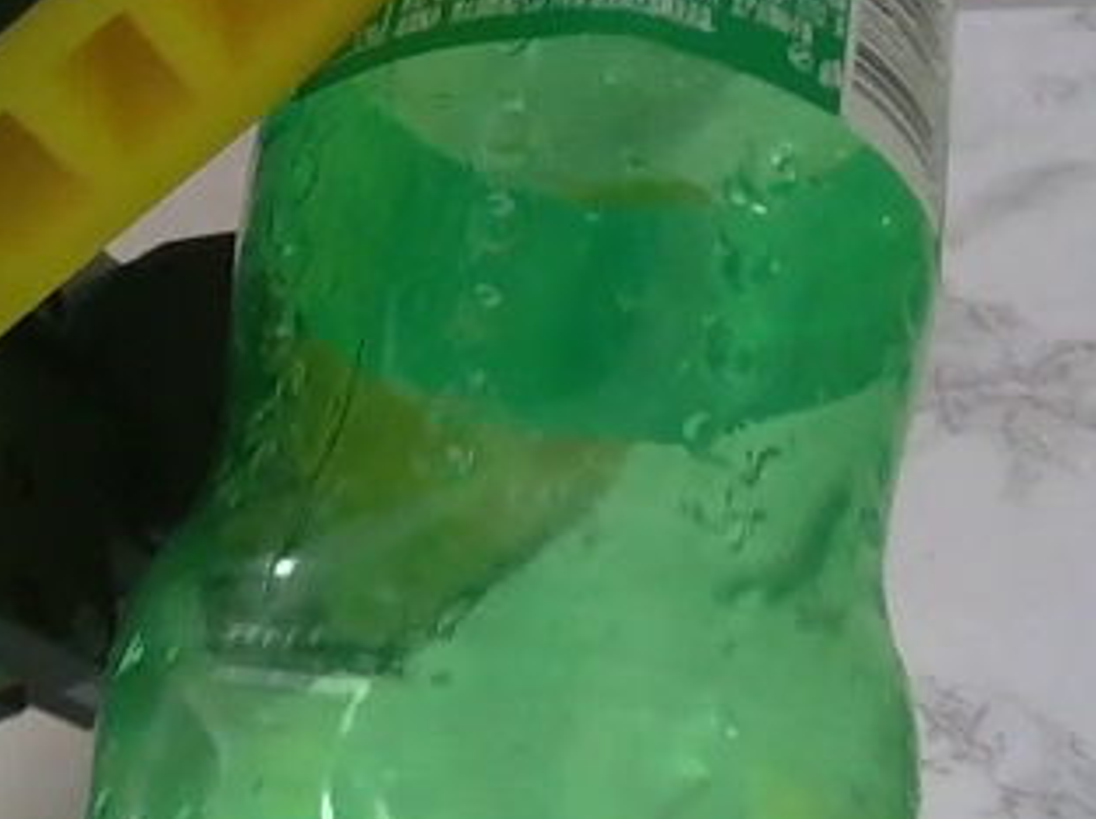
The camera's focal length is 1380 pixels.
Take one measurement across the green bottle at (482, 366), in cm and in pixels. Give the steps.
Actual size ≈ 5.1 cm
Edge pixels: (239, 326), (902, 437)
Size in pixels = √((902 − 239)² + (437 − 326)²) = 672 px
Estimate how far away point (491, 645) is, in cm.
8.6
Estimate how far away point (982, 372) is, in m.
0.533
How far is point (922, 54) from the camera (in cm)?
10.9
